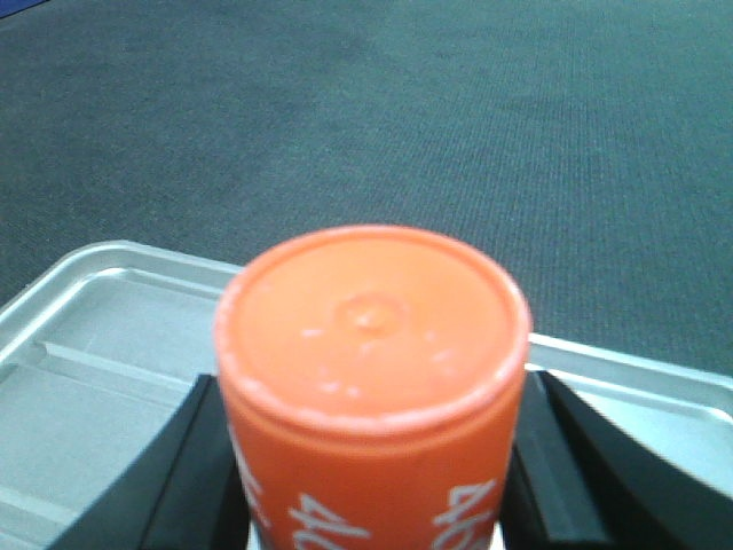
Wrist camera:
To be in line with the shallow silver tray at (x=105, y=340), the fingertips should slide 8.2 cm to the left.
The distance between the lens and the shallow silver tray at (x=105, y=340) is 18.0 cm.
